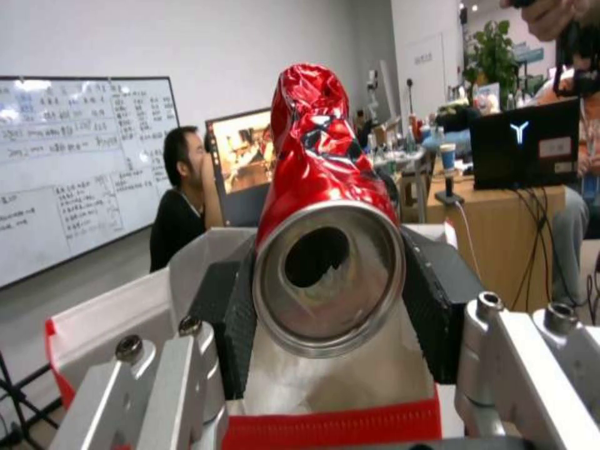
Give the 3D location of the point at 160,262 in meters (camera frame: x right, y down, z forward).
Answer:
(-0.702, 0.132, 1.549)

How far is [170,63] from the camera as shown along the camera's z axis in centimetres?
266.3

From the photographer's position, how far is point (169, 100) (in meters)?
2.577

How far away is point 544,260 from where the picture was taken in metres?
1.236

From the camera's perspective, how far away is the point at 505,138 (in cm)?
124.3

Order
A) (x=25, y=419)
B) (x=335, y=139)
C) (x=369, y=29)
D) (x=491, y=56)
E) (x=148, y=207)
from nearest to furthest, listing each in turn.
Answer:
(x=335, y=139) < (x=25, y=419) < (x=148, y=207) < (x=491, y=56) < (x=369, y=29)

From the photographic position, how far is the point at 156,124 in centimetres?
248.7

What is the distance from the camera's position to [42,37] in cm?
193.8

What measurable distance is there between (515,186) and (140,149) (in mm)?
2441

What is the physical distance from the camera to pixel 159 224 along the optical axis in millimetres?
1534

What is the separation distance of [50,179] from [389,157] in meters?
2.415

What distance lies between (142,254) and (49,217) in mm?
753

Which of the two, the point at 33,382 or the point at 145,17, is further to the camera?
the point at 145,17

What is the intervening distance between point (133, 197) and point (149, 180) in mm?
168

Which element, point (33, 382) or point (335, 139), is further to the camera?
point (33, 382)

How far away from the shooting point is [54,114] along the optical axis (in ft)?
6.278

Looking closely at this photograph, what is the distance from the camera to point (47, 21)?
1.962 m

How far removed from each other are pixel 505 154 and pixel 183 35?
2678 millimetres

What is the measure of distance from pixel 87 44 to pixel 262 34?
201.7 centimetres

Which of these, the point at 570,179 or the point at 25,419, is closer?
the point at 570,179

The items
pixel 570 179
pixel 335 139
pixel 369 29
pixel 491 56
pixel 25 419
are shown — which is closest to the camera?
pixel 335 139

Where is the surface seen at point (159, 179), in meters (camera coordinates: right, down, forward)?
(-1.146, -0.304, 2.505)

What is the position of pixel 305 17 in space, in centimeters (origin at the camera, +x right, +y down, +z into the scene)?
(11.7, -232.6, 444.7)
